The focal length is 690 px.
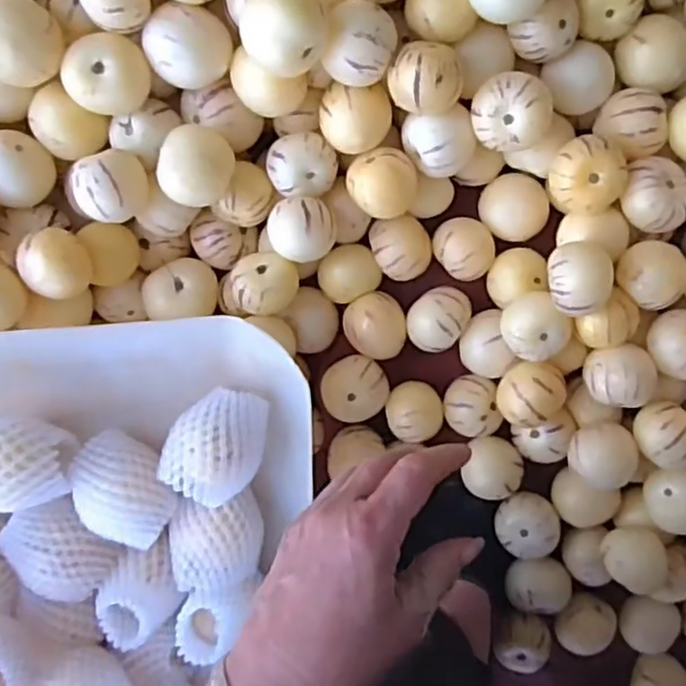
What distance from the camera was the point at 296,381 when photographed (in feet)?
1.524

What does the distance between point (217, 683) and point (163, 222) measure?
312 mm

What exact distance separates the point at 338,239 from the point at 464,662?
0.996 feet

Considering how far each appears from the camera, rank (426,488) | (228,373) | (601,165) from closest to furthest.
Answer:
(426,488), (601,165), (228,373)

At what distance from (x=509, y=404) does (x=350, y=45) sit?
0.878 feet

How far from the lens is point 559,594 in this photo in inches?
21.17

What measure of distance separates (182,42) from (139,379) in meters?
0.233

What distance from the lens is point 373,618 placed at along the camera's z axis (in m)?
0.295

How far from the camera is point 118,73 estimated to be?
0.439 meters

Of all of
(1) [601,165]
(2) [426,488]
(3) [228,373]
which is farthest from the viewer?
(3) [228,373]

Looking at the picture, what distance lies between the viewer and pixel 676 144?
1.479 feet

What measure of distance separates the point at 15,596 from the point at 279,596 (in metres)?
0.314

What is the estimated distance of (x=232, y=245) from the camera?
1.709 feet

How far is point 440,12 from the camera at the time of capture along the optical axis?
1.379 feet

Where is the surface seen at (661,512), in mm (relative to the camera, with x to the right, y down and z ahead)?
(231, 123, 490)

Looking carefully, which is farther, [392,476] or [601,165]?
[601,165]

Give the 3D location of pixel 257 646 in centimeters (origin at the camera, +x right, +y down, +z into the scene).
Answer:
(-3.6, 12.9, 30.1)

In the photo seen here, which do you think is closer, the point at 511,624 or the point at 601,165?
the point at 601,165

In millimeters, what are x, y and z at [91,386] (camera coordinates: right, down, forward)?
(-180, 31, 509)

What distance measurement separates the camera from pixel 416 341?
52.2 cm

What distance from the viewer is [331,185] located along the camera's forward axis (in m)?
0.489

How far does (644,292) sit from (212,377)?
308 mm

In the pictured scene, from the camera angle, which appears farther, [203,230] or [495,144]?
[203,230]
